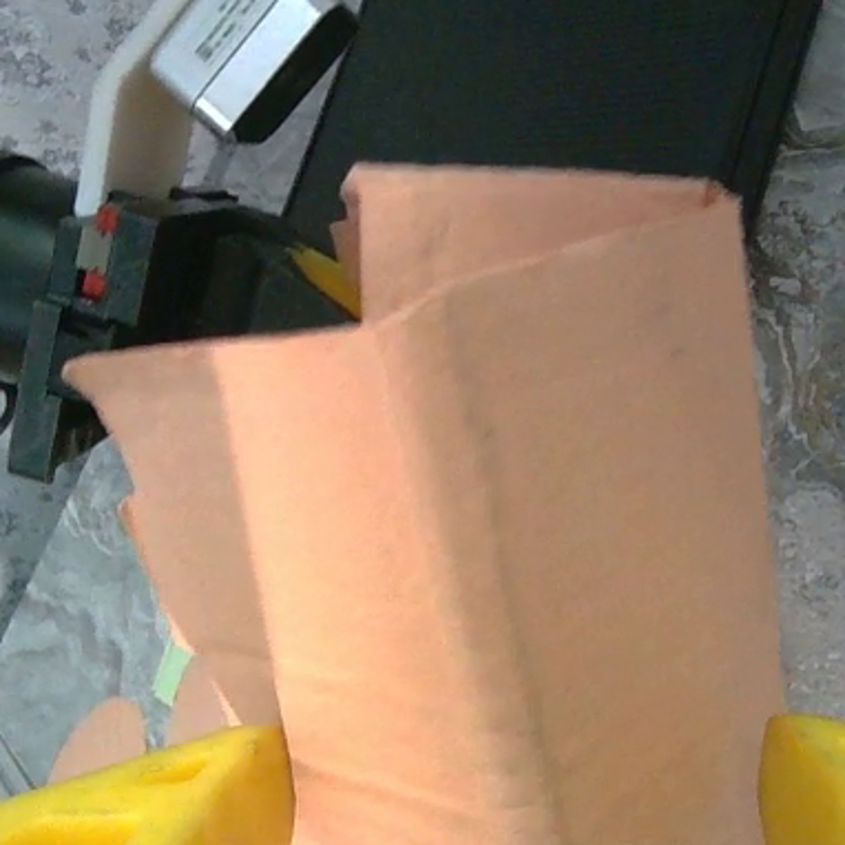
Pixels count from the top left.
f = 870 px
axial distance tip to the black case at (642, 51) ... 15 inches
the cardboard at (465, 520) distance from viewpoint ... 3 inches
